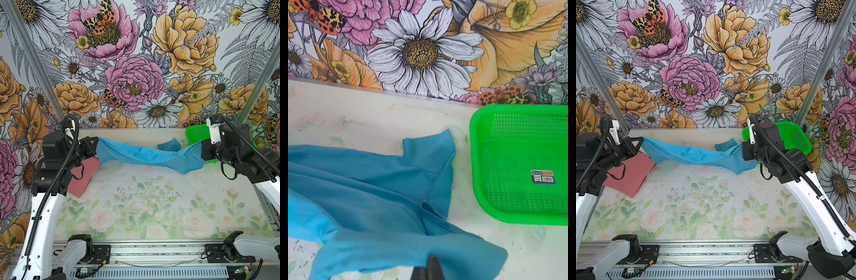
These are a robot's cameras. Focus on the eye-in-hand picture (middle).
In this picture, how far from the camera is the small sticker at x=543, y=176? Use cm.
49.1 centimetres
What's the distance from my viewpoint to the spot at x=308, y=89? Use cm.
68.8 centimetres
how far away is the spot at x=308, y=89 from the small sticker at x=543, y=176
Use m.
0.762 metres
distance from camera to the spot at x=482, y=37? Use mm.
494 millimetres
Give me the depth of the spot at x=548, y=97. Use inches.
22.7 inches
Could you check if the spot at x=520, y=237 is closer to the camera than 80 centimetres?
yes
